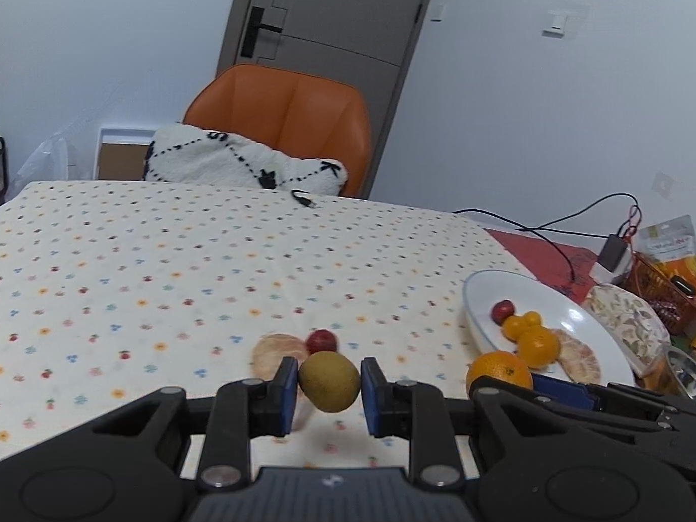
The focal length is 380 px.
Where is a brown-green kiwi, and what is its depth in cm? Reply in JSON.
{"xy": [328, 376], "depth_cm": 13.8}
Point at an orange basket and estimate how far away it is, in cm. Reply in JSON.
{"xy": [651, 292], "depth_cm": 56.3}
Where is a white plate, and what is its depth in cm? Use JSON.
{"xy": [484, 287], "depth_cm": 35.8}
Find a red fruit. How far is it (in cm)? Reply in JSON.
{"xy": [322, 340], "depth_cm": 25.1}
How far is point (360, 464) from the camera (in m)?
0.19
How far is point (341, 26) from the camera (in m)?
1.40
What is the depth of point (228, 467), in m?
0.06
